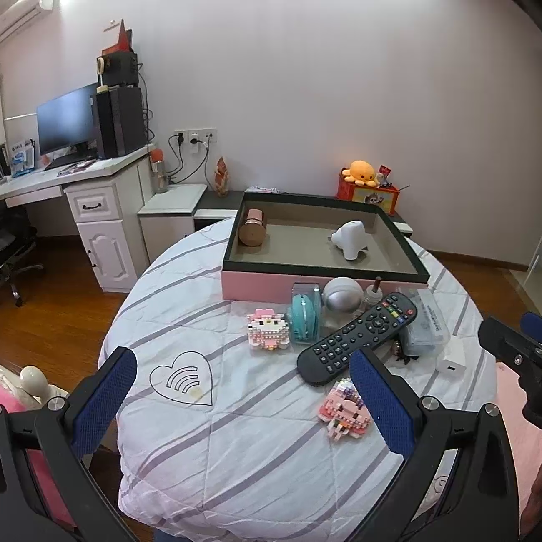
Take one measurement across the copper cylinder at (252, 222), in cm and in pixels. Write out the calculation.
True size ≈ 6.9 cm
Opposite edges: (252, 208), (252, 247)
Size in pixels = 247 - 208 = 39 px
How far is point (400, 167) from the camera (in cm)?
130.2
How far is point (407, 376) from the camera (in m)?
0.229
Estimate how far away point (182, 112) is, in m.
1.236
